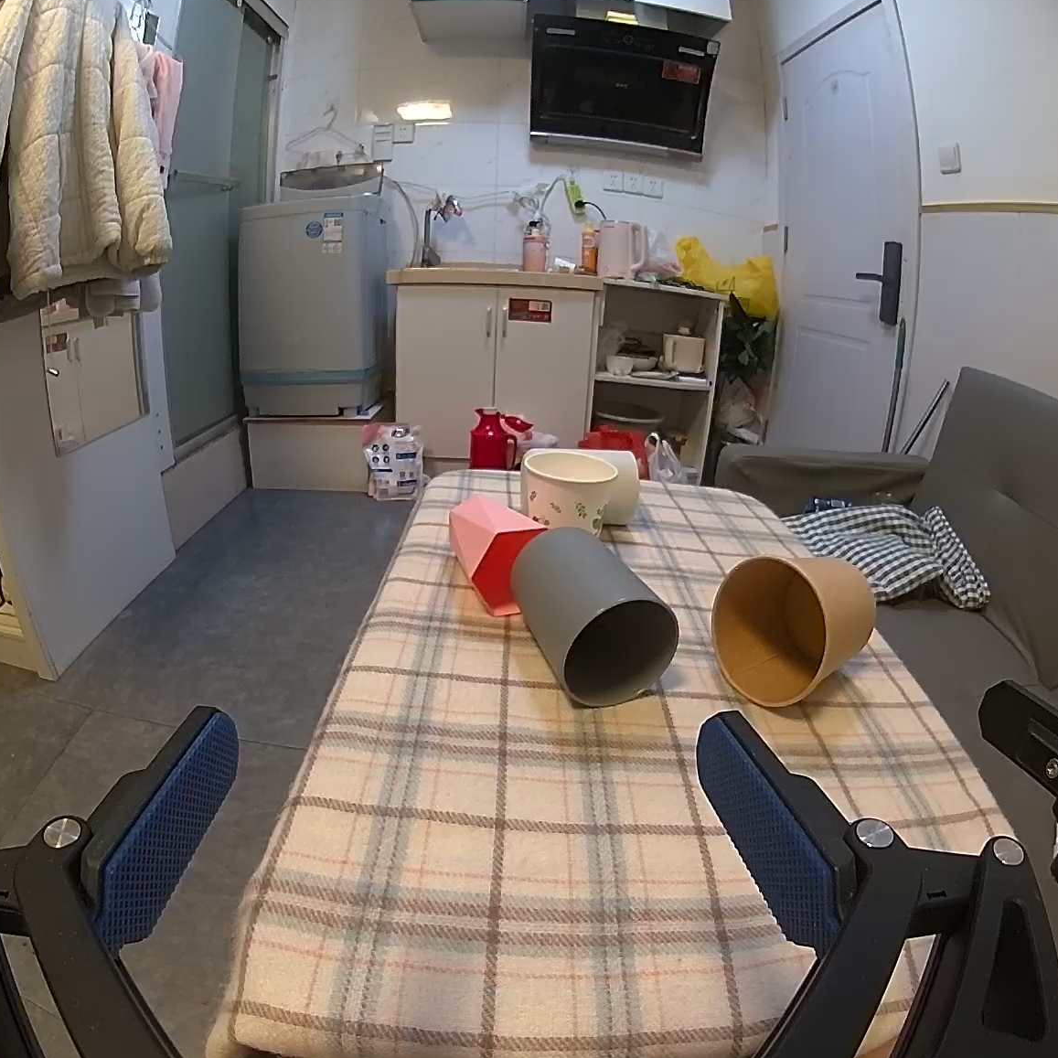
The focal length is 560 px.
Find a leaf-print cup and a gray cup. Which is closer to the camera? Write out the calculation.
Leaf-print cup: pixel (565, 486), depth: about 40.1 cm
Gray cup: pixel (605, 635), depth: about 33.9 cm
Comparison: 33.9 < 40.1
Closer: gray cup
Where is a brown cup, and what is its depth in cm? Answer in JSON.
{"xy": [788, 623], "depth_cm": 34.8}
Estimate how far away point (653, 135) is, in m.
1.70
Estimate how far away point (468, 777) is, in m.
0.25
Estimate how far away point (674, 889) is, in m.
0.19
